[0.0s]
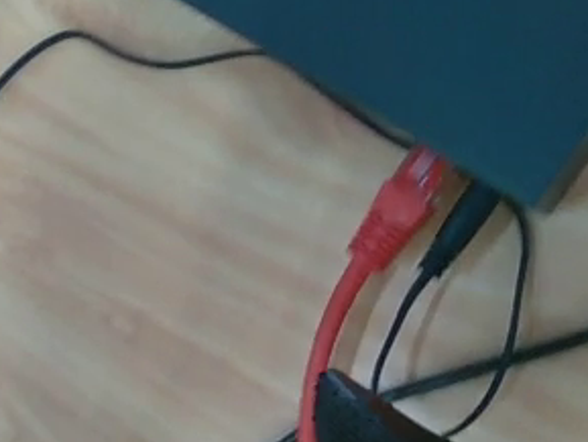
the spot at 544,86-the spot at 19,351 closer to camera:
the spot at 544,86
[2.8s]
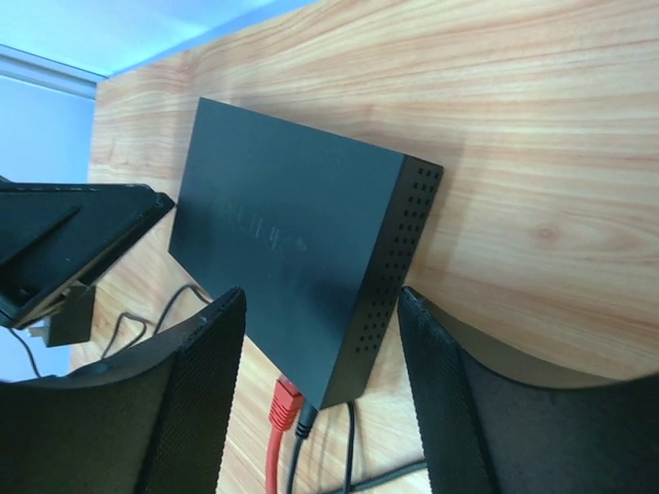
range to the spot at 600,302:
10.7 cm
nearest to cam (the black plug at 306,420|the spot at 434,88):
the spot at 434,88
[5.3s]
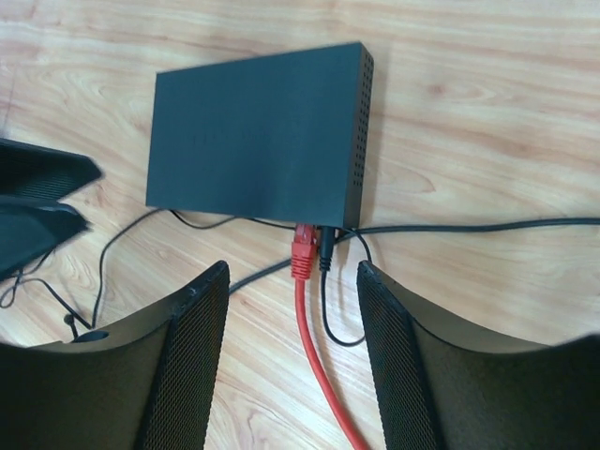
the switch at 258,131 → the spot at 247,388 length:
17.4 cm
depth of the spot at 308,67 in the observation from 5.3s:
20.4 cm
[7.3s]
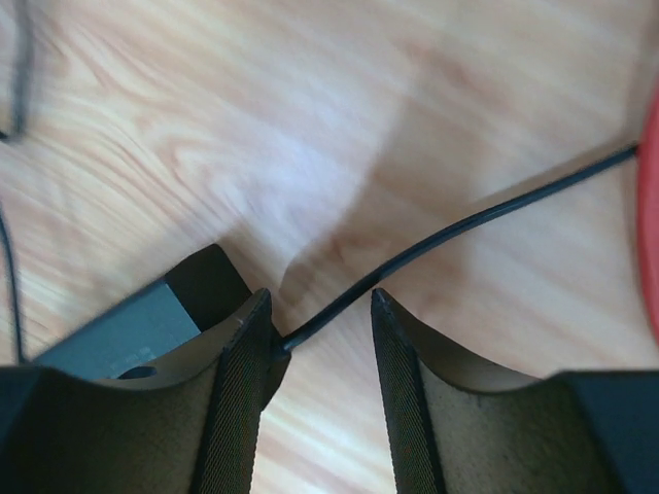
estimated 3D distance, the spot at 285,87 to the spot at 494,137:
7.0 cm
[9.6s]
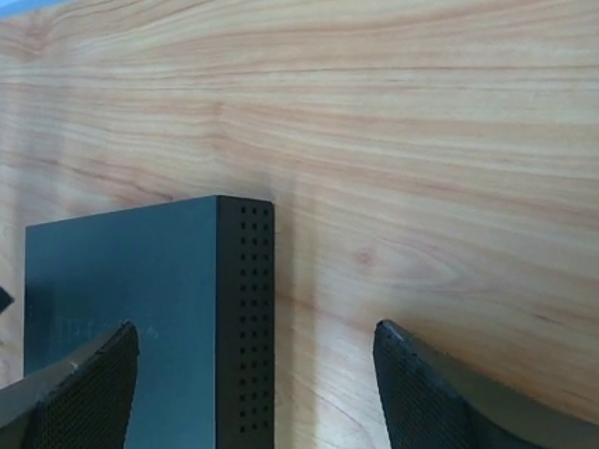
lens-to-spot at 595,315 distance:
11.7 cm
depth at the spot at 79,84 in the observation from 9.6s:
29.4 cm
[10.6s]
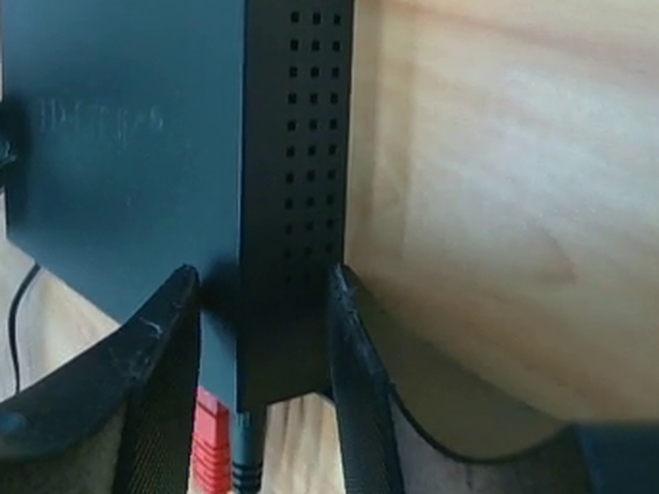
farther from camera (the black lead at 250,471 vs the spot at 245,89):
the black lead at 250,471
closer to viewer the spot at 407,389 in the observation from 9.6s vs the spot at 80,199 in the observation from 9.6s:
the spot at 407,389 in the observation from 9.6s
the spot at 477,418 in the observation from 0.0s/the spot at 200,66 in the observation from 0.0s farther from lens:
the spot at 200,66 in the observation from 0.0s
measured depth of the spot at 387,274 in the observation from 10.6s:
14.4 cm
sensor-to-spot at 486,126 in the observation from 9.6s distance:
13.7 cm
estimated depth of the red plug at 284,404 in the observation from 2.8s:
17.8 cm
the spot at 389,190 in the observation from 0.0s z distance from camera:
20.7 cm
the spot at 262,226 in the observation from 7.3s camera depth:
15.3 cm
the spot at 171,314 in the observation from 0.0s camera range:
25.3 cm
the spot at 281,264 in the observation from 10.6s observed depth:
14.1 cm
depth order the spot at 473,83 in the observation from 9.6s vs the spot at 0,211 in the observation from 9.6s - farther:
the spot at 0,211 in the observation from 9.6s
